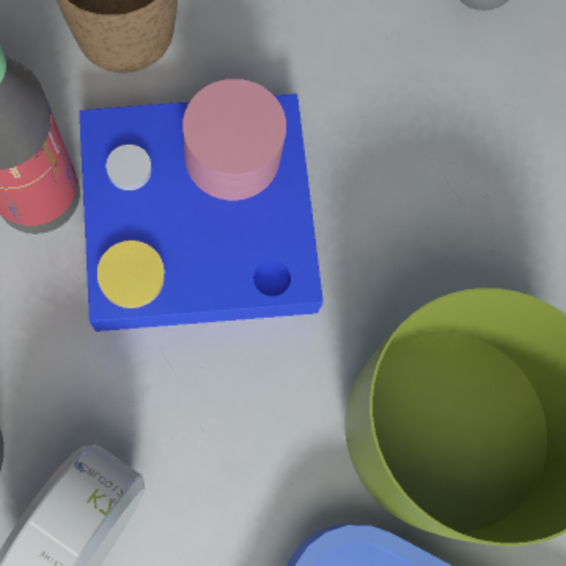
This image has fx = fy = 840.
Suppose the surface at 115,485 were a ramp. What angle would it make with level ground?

Roughly 51°

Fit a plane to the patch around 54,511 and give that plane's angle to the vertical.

Roughly 76°

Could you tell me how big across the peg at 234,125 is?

Roughly 5.3 centimeters

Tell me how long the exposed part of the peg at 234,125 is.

Roughly 3.7 centimeters

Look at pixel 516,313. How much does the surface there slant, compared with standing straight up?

Roughly 1°

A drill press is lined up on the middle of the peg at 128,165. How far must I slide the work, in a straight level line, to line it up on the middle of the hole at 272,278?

Roughly 9.9 centimeters

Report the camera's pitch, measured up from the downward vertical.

Roughly 16°

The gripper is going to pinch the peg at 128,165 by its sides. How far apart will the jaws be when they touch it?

Roughly 2.4 centimeters

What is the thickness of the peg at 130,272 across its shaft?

Roughly 3.5 centimeters

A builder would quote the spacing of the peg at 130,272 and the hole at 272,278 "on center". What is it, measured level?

Roughly 7.4 centimeters

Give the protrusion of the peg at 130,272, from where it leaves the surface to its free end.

Roughly 0.7 centimeters

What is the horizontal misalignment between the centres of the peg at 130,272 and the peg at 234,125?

Roughly 8.8 centimeters

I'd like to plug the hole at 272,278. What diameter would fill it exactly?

Roughly 2.0 centimeters

